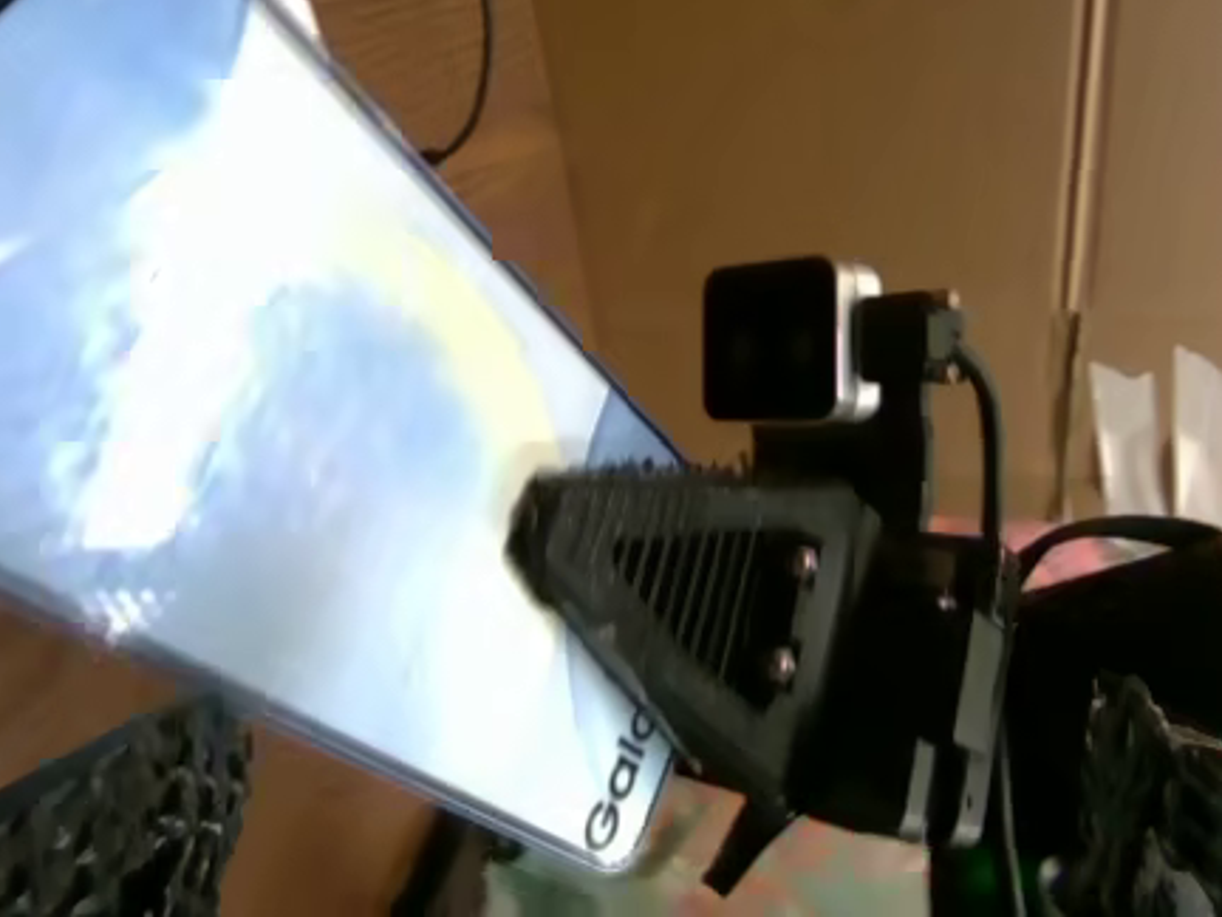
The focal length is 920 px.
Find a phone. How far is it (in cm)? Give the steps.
Location: (196, 380)
Opposite edges: (148, 649), (385, 138)
Apparent size = √((385 − 148)² + (649 − 138)²) = 563 px
True size ≈ 7.4 cm
Depth = focal length × true size / apparent size = 920 × 7.4 / 563 = 12.1 cm
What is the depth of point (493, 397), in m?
0.15
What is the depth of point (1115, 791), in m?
0.09
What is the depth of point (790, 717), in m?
0.18
